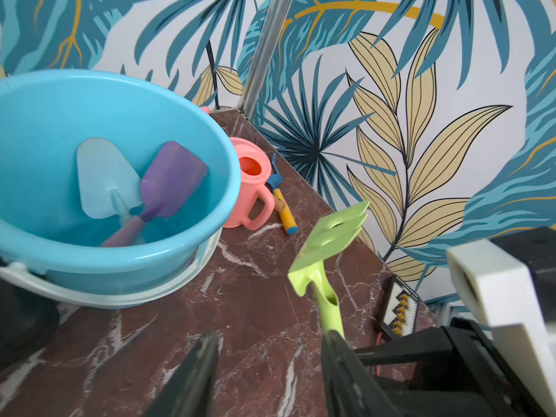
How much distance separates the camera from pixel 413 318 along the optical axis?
47.6cm

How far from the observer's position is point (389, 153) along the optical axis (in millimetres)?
534

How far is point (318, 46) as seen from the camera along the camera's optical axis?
0.547m

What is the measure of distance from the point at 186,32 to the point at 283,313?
532mm

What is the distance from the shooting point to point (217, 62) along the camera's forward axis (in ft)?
1.838

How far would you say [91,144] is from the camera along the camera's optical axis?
26.7cm

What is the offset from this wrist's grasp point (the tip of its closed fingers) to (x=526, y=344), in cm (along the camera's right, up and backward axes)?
(11.6, -0.8, -1.5)

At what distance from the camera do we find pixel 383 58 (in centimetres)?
47.8

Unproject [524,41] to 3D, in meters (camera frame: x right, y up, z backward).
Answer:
(0.369, 0.234, -0.364)

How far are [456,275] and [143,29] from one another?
54.4cm

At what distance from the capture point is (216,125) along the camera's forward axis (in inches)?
10.84

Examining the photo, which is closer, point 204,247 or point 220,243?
point 204,247

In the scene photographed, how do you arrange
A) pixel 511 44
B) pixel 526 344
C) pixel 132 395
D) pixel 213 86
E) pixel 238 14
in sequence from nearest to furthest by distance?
pixel 526 344 → pixel 132 395 → pixel 511 44 → pixel 238 14 → pixel 213 86

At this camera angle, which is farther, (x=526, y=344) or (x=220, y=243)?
(x=220, y=243)

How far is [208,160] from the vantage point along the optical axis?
0.944 feet

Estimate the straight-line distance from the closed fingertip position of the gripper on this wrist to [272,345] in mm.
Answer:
283

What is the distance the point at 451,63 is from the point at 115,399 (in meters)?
0.663

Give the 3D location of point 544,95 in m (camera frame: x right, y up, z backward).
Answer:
(0.405, 0.161, -0.371)

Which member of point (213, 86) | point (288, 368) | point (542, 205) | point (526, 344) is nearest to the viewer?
point (526, 344)

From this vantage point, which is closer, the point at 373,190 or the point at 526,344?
the point at 526,344

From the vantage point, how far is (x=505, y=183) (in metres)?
0.435

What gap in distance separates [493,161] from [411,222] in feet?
0.598

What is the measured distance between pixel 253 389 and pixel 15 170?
339 mm

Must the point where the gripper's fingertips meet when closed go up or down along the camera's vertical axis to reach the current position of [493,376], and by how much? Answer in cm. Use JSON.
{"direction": "down", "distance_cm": 4.1}

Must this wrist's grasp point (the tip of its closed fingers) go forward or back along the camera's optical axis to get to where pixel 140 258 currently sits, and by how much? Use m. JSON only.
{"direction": "forward", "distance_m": 0.060}

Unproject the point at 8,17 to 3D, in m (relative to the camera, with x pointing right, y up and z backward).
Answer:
(-0.345, 0.228, -0.282)

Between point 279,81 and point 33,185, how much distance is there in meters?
0.574
